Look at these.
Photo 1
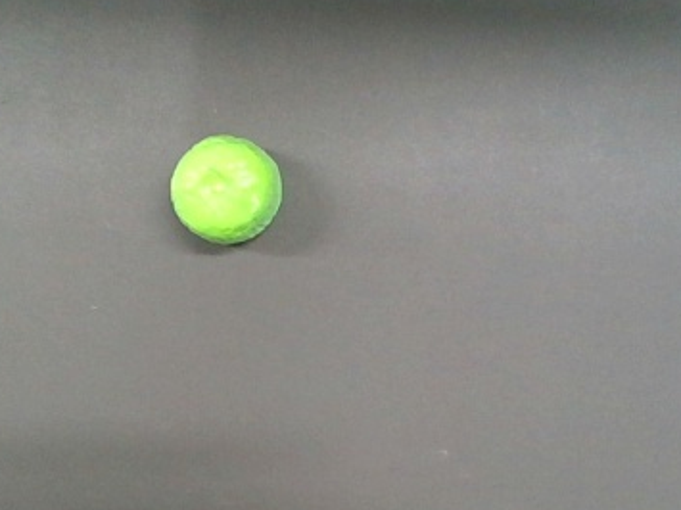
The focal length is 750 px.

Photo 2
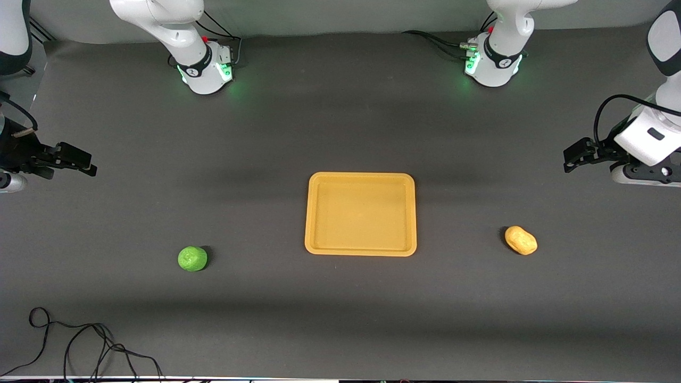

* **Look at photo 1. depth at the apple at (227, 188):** 48 centimeters
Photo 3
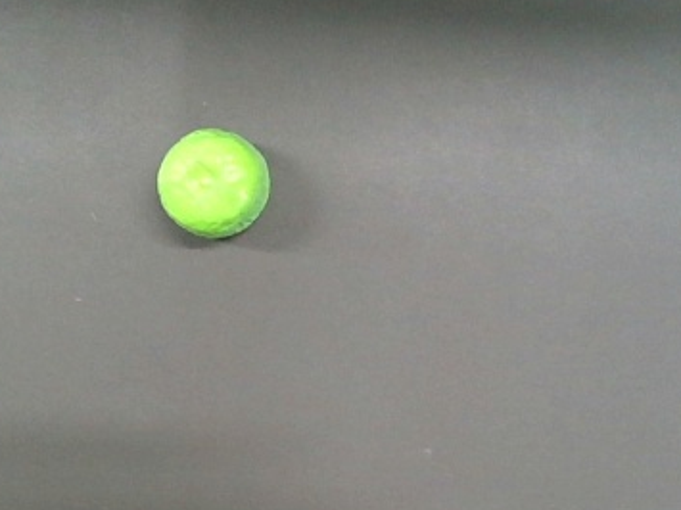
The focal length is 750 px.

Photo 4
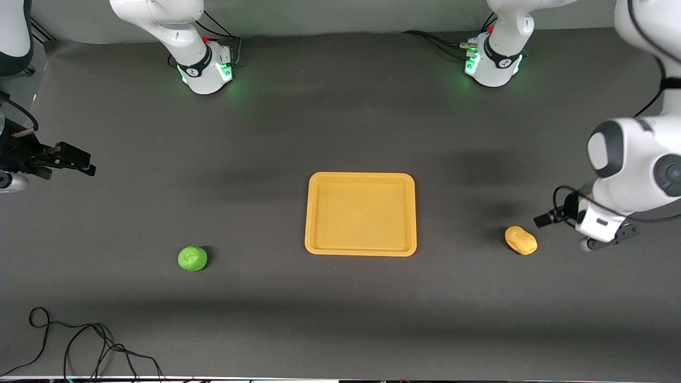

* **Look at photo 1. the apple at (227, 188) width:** 7 centimeters
